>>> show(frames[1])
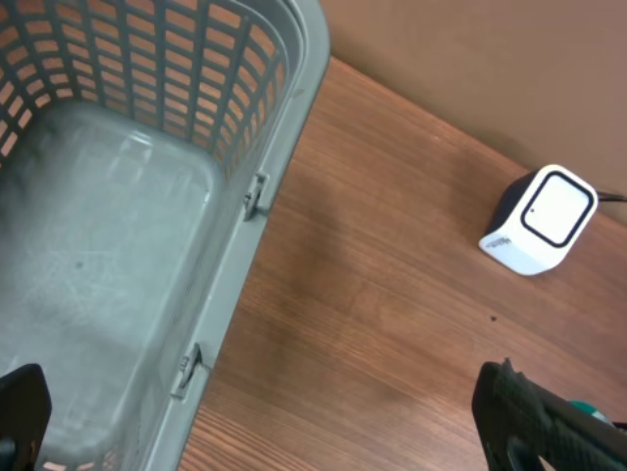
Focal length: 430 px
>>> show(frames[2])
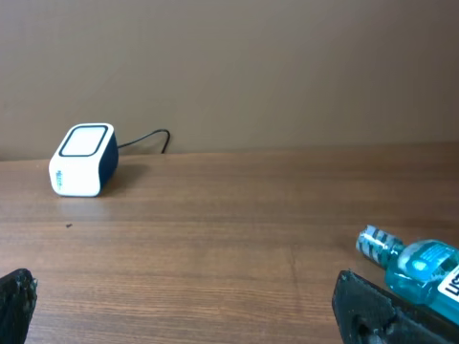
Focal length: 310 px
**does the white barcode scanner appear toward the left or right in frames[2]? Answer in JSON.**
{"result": "left"}

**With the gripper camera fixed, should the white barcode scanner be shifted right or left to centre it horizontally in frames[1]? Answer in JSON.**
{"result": "left"}

